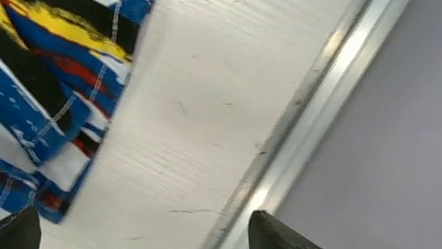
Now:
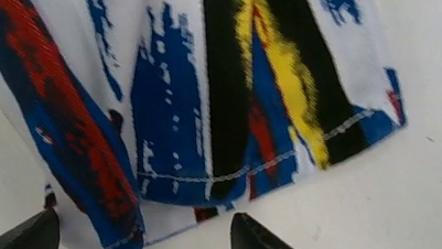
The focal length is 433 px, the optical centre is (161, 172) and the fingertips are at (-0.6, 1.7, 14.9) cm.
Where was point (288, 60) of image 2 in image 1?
[43, 12]
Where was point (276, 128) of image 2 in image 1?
[82, 58]
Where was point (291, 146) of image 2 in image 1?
[100, 62]
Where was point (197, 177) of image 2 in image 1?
[45, 125]
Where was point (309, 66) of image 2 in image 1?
[59, 6]
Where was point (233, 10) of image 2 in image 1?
out of view
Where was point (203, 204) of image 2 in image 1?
[65, 140]
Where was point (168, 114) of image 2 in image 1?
[6, 100]
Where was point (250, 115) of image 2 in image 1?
[57, 63]
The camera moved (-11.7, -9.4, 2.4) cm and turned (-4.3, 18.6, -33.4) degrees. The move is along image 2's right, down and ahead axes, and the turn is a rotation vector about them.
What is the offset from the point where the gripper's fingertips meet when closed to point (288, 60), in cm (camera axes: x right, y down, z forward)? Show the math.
Same point in image 1: (43, 12)
Lens distortion: small
Without the rotation = (43, 12) rotated by (4.3, -18.6, 33.4) degrees = (16, -134)
Shift in x = 16 - 288 = -272 px
Pixels from centre = 16 - 161 = -145 px
Depth = (focal length * move right - pixels from centre * move ahead) / shift = (433 * (-11.7) - (-145) * 2.4) / (-272) = (-5066.1 - (-348)) / (-272) = -4718.1 / (-272) = 17.3 cm
Right of the camera = (x - centre x) * depth / focal length = (288 - 161) * 17.3 / 433 = 5.1 cm
Down from the camera = (y - centre y) * depth / focal length = (60 - 172) * 17.3 / 433 = -4.5 cm
From the fingertips = (right, down, depth) - fingertips = (5.1, -4.5, 17.3) - (-0.6, 1.7, 14.9) = (5.7, -6.2, 2.4) cm
Between the fingers? no
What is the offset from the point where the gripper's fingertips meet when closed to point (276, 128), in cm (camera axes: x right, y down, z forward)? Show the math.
Same point in image 1: (82, 58)
Lens distortion: small
Without the rotation = (82, 58) rotated by (4.3, -18.6, 33.4) degrees = (26, -59)
Shift in x = 26 - 276 = -250 px
Pixels from centre = 26 - 161 = -135 px
Depth = (focal length * move right - pixels from centre * move ahead) / shift = (433 * (-11.7) - (-135) * 2.4) / (-250) = (-5066.1 - (-324)) / (-250) = -4742.1 / (-250) = 19.0 cm
Right of the camera = (x - centre x) * depth / focal length = (276 - 161) * 19.0 / 433 = 5.0 cm
Down from the camera = (y - centre y) * depth / focal length = (128 - 172) * 19.0 / 433 = -1.9 cm
From the fingertips = (right, down, depth) - fingertips = (5.0, -1.9, 19.0) - (-0.6, 1.7, 14.9) = (5.6, -3.6, 4.1) cm
Between the fingers? no
